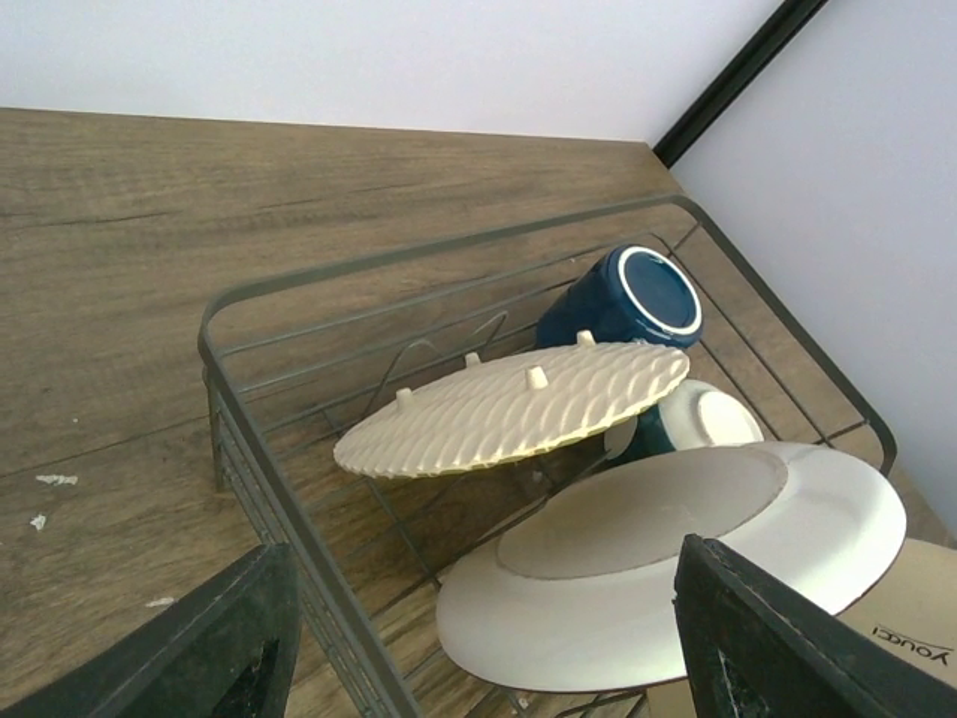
[request] left or right of the gripper, the dark blue cup @ x=633, y=298?
[reply] For alignment with the dark blue cup @ x=633, y=298, the direction of travel is right.
[request] remaining end effector advance to the dark blue cup @ x=633, y=298?
[reply] The remaining forward travel before the fingers are even with the dark blue cup @ x=633, y=298 is 0.277 metres.
